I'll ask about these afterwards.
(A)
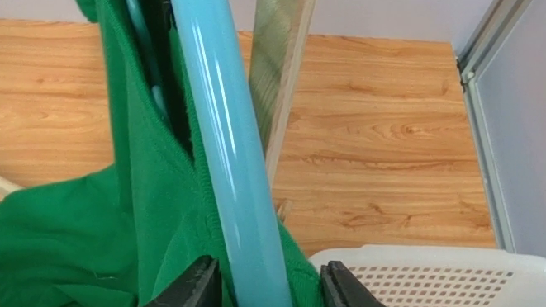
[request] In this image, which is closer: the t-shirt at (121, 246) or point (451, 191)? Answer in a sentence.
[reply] Between the t-shirt at (121, 246) and point (451, 191), the one that comes first in depth is the t-shirt at (121, 246).
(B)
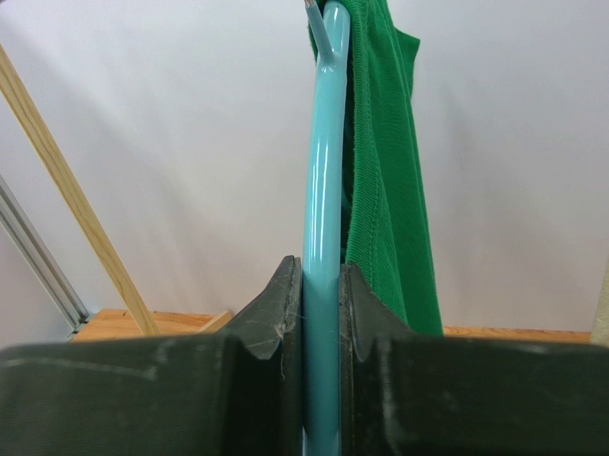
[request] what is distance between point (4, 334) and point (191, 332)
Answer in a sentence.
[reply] Going straight from point (4, 334) to point (191, 332) covers 36.3cm.
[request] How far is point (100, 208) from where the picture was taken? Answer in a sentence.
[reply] From the viewpoint of this photo, point (100, 208) is 74.9cm away.
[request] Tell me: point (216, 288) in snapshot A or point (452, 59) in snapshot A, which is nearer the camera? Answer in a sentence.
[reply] Comparing point (216, 288) in snapshot A with point (452, 59) in snapshot A, the nearer to the camera is point (216, 288) in snapshot A.
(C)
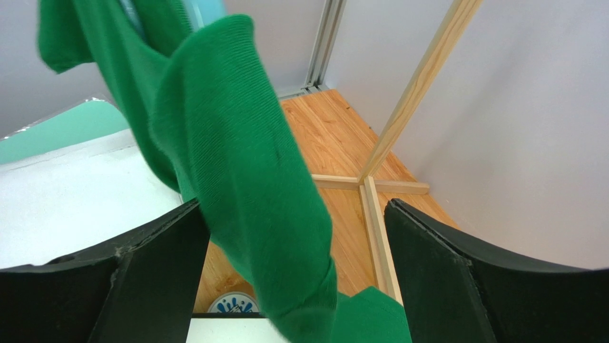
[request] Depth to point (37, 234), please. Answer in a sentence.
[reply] Looking through the camera, point (37, 234) is about 39.8cm away.
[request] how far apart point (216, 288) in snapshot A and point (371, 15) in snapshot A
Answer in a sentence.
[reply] The straight-line distance between point (216, 288) in snapshot A and point (371, 15) in snapshot A is 66.3cm.
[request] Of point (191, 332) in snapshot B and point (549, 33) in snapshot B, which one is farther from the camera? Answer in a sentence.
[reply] Measured from the camera, the farther of point (549, 33) in snapshot B and point (191, 332) in snapshot B is point (191, 332) in snapshot B.
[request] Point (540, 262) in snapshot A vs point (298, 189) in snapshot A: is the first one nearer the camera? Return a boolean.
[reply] true
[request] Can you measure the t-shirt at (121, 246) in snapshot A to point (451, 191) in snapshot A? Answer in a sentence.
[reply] The distance separating the t-shirt at (121, 246) in snapshot A and point (451, 191) in snapshot A is roughly 39.4cm.
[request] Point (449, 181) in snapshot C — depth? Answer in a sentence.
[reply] The image puts point (449, 181) in snapshot C at a depth of 56.0cm.
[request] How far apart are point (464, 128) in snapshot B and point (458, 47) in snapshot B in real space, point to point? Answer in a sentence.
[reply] Measured in 3D, the distance from point (464, 128) in snapshot B to point (458, 47) in snapshot B is 9.4cm.
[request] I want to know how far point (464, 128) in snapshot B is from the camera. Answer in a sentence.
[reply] The estimated depth of point (464, 128) in snapshot B from the camera is 49.0cm.
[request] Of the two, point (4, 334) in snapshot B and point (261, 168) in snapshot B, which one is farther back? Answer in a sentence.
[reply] Depth comparison of point (4, 334) in snapshot B and point (261, 168) in snapshot B: the farther is point (4, 334) in snapshot B.
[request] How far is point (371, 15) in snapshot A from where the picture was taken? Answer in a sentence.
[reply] The camera sees point (371, 15) in snapshot A at a depth of 73.2cm.
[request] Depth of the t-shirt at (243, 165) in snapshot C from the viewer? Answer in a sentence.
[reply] The depth of the t-shirt at (243, 165) in snapshot C is 10.1cm.
